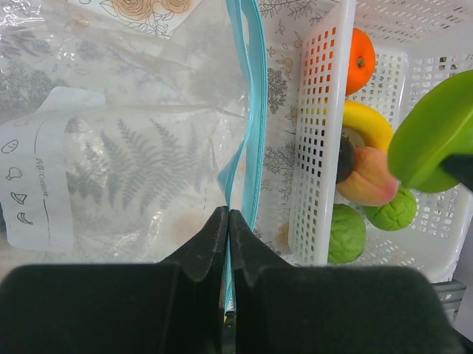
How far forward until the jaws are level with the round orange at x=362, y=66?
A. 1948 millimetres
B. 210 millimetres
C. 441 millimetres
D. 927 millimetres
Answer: B. 210 millimetres
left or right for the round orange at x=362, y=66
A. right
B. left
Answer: A. right
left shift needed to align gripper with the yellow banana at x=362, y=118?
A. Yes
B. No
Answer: B. No
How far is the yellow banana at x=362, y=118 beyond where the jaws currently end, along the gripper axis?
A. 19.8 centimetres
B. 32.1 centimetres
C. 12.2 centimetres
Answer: A. 19.8 centimetres
